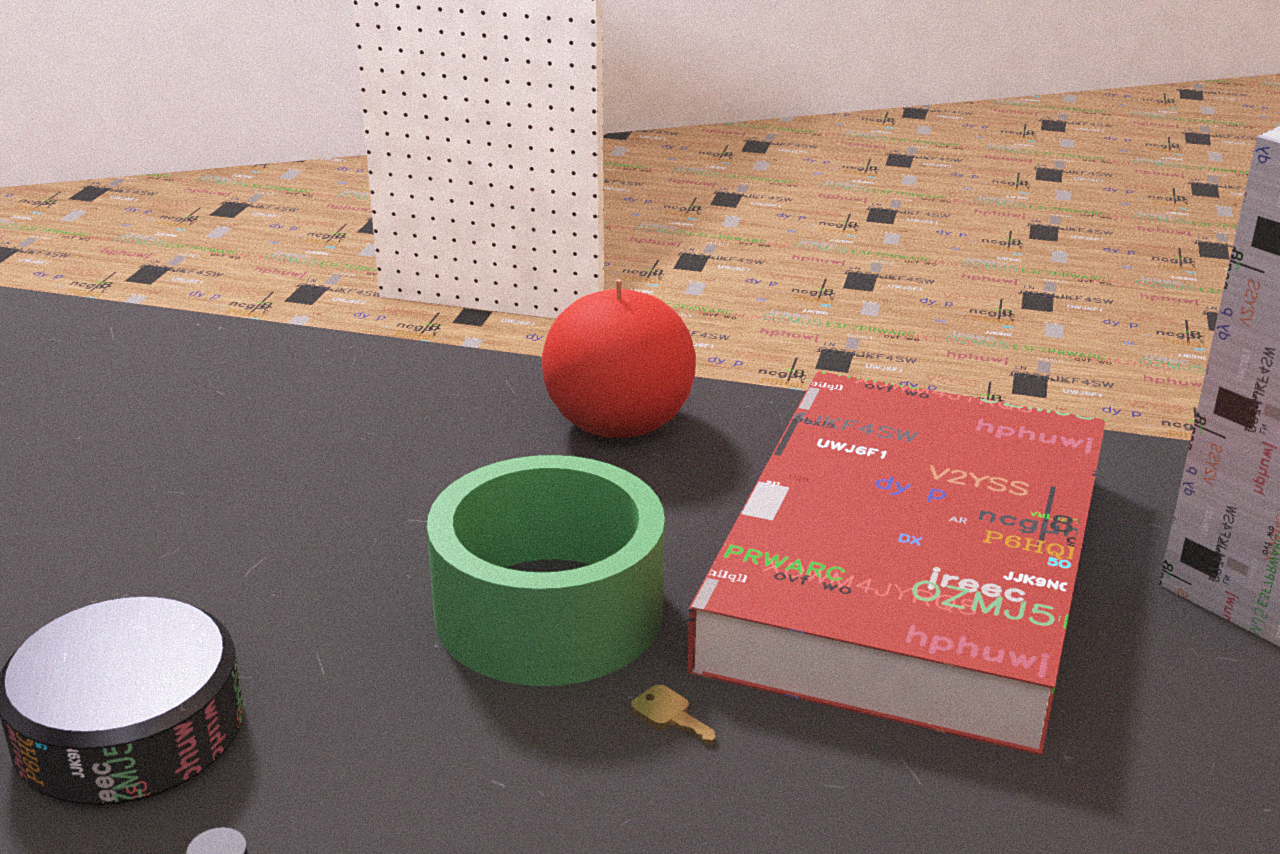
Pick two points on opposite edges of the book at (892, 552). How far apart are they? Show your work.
Physical span: about 13.9 cm
Edges: (735, 522), (1073, 587)
Apparent span = sqrt((1073 - 735)^2 + (587 - 522)^2) = 344 px
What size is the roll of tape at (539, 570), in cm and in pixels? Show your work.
Physical span: about 9.3 cm
Edges: (430, 570), (663, 570)
Apparent span = 663 - 430 = 233 px
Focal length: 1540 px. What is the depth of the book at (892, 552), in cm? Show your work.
Distance from the camera = focal length * physical span / apparent span = 1540 * 13.9 / 344 = 62.2 cm
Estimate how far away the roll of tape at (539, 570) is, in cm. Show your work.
Distance from the camera = focal length * physical span / apparent span = 1540 * 9.3 / 233 = 61.5 cm
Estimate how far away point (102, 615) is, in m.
0.592
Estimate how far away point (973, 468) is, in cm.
68.9
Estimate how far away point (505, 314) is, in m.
2.904
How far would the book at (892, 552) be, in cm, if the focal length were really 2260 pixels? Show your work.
Distance from the camera = focal length * physical span / apparent span = 2260 * 13.9 / 344 = 91.3 cm
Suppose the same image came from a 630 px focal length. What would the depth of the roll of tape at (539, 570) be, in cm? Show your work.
Distance from the camera = focal length * physical span / apparent span = 630 * 9.3 / 233 = 25.1 cm
